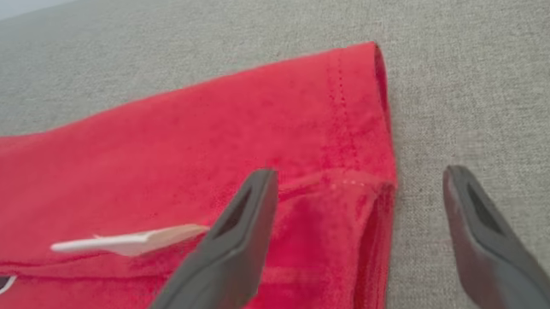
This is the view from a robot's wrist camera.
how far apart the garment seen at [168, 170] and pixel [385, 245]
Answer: around 3.3 inches
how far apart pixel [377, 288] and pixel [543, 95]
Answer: around 3.9 inches
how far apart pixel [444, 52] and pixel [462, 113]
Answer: around 1.6 inches
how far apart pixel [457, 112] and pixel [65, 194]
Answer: around 6.0 inches
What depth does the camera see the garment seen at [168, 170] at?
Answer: around 6.4 inches
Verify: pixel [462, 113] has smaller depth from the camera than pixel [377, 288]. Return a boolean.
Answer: false
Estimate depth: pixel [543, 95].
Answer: around 5.7 inches
